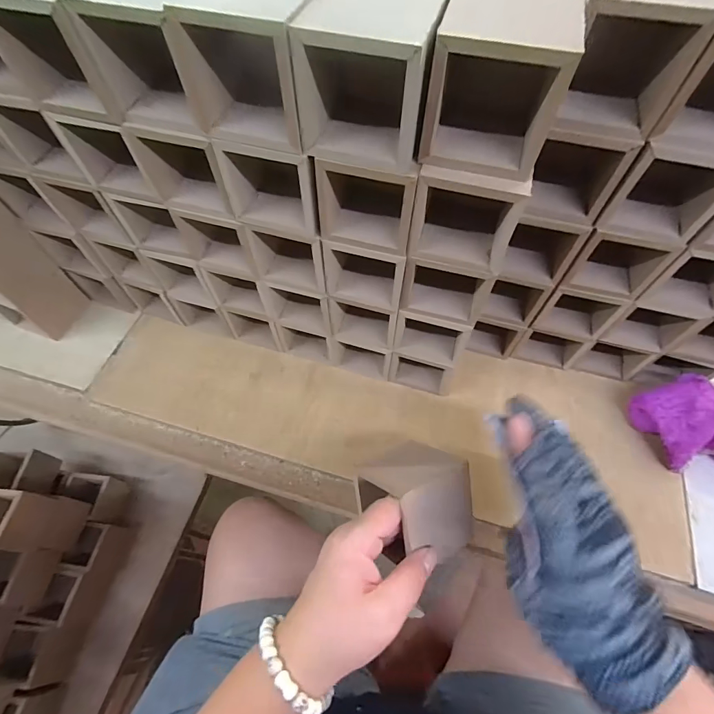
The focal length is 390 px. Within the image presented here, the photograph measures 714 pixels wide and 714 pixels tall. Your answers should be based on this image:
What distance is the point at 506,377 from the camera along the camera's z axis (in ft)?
1.41

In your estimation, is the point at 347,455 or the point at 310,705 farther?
the point at 347,455

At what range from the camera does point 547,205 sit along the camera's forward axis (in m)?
0.29

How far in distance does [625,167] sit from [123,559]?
741mm

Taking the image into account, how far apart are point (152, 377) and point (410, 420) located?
0.29 metres

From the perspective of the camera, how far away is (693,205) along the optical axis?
0.27 metres

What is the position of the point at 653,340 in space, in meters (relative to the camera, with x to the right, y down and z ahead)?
(0.287, -0.016, 0.378)

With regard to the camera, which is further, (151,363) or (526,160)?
(151,363)

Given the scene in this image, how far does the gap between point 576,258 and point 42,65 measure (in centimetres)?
38.8

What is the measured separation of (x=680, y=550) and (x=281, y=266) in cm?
42.6

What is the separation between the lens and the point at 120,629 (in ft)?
1.75

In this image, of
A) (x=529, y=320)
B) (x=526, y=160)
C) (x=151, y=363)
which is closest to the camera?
(x=526, y=160)

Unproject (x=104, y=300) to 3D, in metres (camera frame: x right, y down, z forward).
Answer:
(-0.302, -0.068, 0.468)

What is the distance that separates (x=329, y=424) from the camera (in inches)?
15.79

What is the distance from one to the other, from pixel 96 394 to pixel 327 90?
381mm

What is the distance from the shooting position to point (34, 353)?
1.417ft

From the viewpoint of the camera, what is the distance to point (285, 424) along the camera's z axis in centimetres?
40.0

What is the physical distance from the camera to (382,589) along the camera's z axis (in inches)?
8.89

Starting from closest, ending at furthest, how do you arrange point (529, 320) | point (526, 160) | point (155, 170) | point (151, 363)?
point (526, 160) → point (155, 170) → point (529, 320) → point (151, 363)

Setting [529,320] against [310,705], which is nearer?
[310,705]

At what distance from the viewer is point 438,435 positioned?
38.6cm

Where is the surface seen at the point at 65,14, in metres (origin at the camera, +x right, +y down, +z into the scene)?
(-0.148, -0.174, 0.199)

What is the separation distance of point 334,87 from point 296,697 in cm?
34.4
